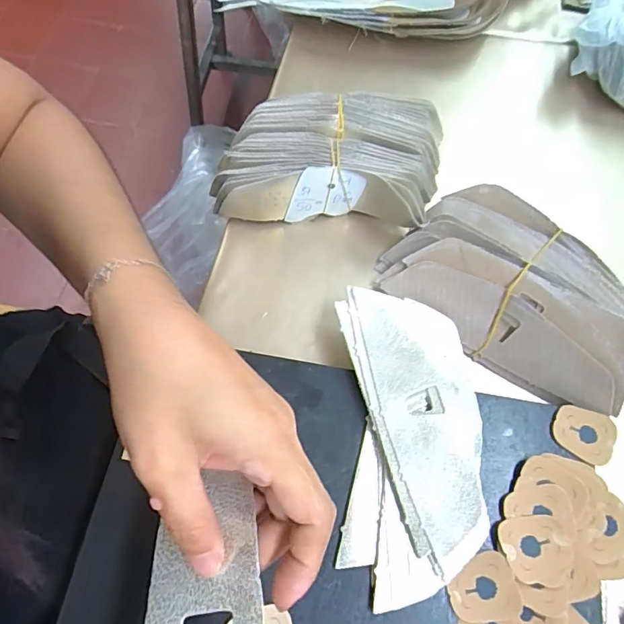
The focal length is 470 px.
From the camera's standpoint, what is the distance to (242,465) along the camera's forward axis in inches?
7.15

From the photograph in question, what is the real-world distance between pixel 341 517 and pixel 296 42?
0.455 metres

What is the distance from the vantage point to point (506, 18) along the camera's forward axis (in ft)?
1.627

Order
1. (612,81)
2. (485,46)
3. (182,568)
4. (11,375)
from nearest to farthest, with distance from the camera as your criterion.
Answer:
(182,568) < (11,375) < (612,81) < (485,46)

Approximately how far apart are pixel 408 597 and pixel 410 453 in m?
0.078

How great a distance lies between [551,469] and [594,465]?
3.1 centimetres

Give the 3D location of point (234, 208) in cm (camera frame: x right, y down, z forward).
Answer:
(-6.3, -8.4, 38.3)

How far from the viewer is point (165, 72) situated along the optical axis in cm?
142.6

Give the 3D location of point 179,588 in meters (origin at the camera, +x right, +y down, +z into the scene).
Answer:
(-0.057, 0.119, 0.205)

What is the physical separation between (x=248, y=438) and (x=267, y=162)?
249 millimetres

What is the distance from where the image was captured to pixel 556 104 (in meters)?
0.467

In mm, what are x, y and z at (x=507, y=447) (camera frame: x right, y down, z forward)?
(126, 88, 307)

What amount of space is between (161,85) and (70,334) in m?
1.305

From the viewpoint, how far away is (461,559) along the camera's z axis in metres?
0.271

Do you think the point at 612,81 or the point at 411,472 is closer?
the point at 411,472

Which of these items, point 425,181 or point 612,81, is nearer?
point 425,181

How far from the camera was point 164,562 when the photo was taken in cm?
21.0

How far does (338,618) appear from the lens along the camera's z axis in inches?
10.63

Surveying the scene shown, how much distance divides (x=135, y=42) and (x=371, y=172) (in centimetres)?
147.3

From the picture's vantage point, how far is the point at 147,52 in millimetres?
1461

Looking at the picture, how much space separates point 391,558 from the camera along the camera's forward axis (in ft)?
0.900

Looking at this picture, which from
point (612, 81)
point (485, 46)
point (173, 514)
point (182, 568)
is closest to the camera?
point (173, 514)

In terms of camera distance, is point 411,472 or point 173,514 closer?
point 173,514
